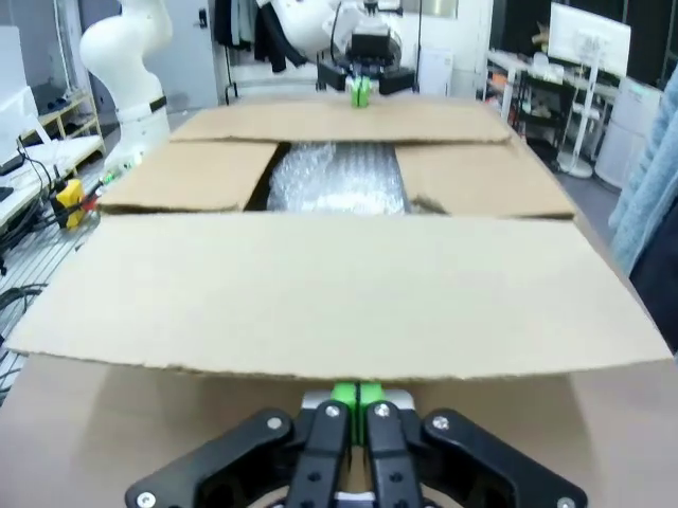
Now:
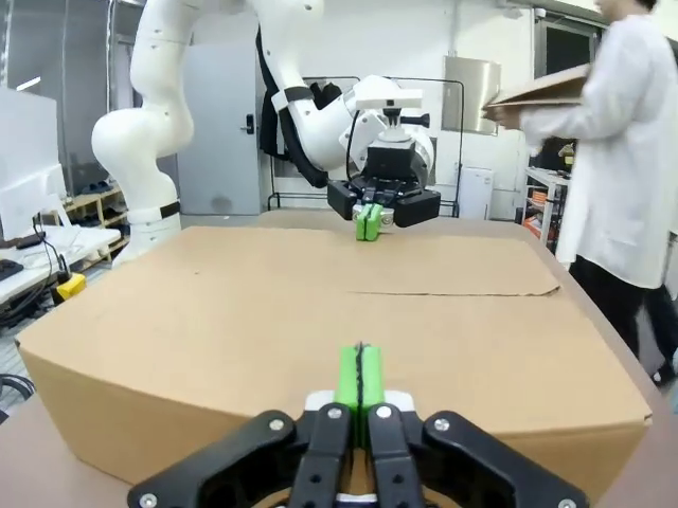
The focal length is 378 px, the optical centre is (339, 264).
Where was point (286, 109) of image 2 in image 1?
[269, 4]
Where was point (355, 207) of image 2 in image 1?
[347, 82]
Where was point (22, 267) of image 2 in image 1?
[12, 189]
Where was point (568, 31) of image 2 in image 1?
out of view
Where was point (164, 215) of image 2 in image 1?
[153, 109]
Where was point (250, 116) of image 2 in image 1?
[203, 11]
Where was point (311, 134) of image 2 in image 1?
[293, 24]
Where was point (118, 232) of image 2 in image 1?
[99, 137]
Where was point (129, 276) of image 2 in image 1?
[176, 146]
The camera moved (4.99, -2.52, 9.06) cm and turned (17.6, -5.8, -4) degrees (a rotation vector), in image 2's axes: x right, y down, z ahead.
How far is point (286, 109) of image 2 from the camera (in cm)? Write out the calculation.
In image 1: (269, 4)
Lens distortion: too large to triangulate
Depth ≈ 56.7 cm
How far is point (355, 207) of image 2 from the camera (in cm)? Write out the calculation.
In image 1: (347, 82)
Lens distortion: too large to triangulate
Depth ≈ 36.2 cm
